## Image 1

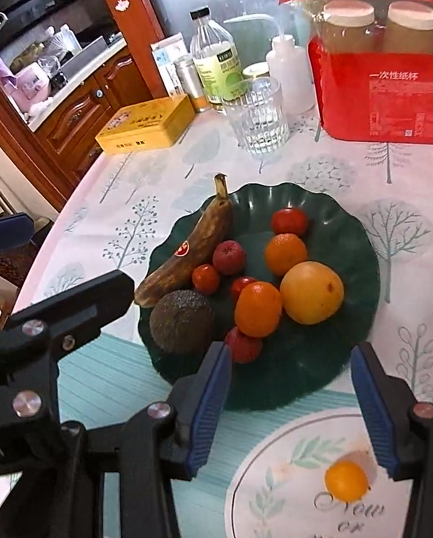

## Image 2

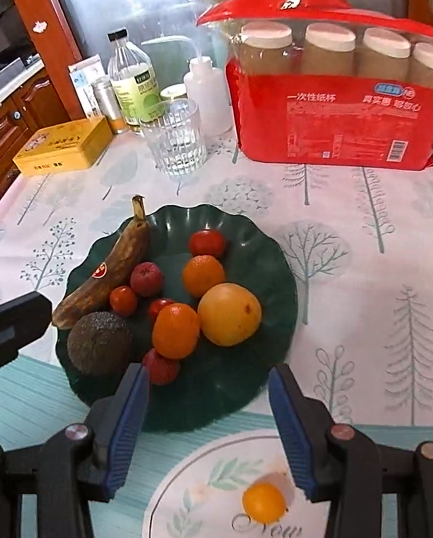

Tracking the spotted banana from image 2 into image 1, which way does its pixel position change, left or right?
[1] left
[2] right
[2]
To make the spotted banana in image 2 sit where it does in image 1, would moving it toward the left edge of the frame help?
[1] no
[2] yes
[1]
